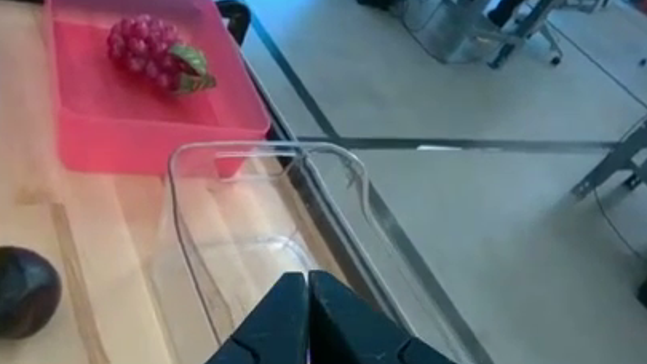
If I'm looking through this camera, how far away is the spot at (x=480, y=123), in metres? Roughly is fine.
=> Along the camera's viewing axis, the spot at (x=480, y=123) is 3.0 meters out.
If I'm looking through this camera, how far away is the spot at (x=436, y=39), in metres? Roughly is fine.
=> Along the camera's viewing axis, the spot at (x=436, y=39) is 3.5 meters out.
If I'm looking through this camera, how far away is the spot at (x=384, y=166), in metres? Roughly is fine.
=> Along the camera's viewing axis, the spot at (x=384, y=166) is 2.3 meters out.
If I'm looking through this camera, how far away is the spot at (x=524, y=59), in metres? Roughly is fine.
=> Along the camera's viewing axis, the spot at (x=524, y=59) is 4.1 meters out.
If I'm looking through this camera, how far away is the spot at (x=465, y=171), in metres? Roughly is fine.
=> Along the camera's viewing axis, the spot at (x=465, y=171) is 2.5 meters out.
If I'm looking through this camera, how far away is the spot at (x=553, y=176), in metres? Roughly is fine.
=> Along the camera's viewing axis, the spot at (x=553, y=176) is 2.9 meters out.
